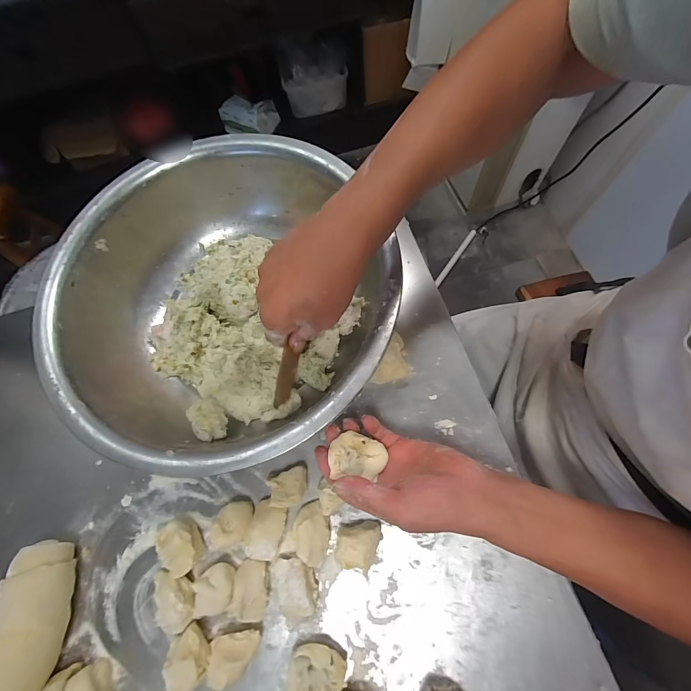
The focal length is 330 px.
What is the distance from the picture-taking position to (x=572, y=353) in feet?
1.279

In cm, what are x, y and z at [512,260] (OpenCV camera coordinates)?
(67.7, -34.5, 132.4)

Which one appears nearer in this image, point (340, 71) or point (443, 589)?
point (443, 589)

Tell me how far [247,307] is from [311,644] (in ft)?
1.162

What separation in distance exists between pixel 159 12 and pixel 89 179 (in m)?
0.803

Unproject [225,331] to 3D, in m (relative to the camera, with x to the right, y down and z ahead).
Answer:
(-0.148, -0.018, 0.404)

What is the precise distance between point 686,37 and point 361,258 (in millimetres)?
229

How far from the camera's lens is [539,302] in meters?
0.535

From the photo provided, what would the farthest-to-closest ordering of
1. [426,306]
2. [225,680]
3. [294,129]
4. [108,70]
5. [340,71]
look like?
[294,129]
[340,71]
[108,70]
[426,306]
[225,680]

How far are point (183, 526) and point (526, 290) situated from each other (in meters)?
0.663

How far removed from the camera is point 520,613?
1.050 feet

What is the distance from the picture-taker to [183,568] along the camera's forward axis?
33.3 centimetres

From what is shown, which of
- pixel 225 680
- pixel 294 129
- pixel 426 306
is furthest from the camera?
pixel 294 129

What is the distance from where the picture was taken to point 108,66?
1.089m

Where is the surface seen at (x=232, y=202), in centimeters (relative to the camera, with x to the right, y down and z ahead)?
(-15.9, -20.2, 46.1)

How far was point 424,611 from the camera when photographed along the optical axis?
329mm

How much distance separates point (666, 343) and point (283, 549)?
0.393m

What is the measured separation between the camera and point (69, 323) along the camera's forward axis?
1.179ft

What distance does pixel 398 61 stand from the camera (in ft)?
3.632

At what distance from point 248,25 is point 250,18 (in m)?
0.017

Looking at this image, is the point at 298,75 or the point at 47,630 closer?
the point at 47,630

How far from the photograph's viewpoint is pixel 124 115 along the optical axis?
50.28 inches
